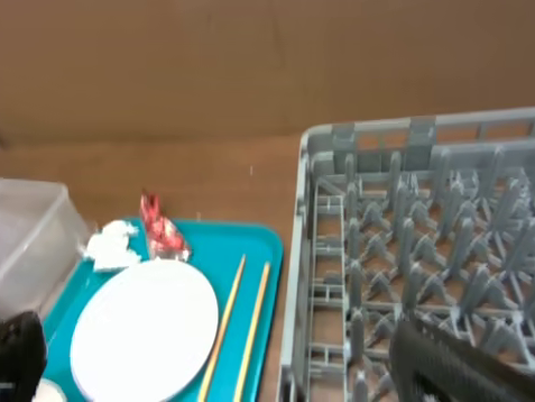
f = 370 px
Q1. So is the grey dish rack near 436,224 left of the fingers, or right of them? Reply in plain English.
A1. right

Q2. Side of the plate near 145,330 with respect to the end effector: left or right? Reply in plain English.
A2. Going by the photo, left.

Q3. please estimate depth for the grey dish rack near 436,224
Reply in plain English.
A3. Looks like 0.450 m.

Q4. Suppose you drive the end effector forward by 0.5 m. Would you still come up short of the plate near 145,330? Return a boolean.
A4. False

